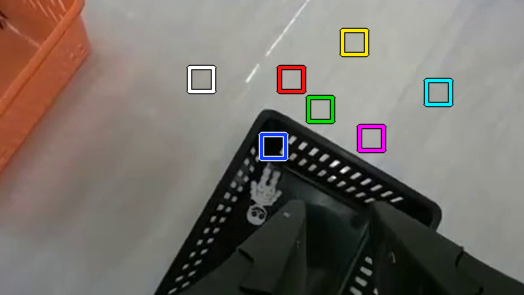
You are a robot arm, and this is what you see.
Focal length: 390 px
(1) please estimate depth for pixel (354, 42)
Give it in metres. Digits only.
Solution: 0.269
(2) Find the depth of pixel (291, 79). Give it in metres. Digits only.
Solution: 0.264
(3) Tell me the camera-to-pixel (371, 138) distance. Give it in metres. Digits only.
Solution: 0.261
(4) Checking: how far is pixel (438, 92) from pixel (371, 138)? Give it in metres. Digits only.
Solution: 0.061
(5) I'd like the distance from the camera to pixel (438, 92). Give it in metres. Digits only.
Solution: 0.268
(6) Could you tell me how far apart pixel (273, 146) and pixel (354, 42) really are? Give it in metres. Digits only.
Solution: 0.099
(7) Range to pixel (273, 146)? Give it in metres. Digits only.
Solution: 0.234
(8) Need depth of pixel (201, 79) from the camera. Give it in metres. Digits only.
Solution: 0.261
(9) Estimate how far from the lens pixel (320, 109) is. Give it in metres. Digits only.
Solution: 0.262
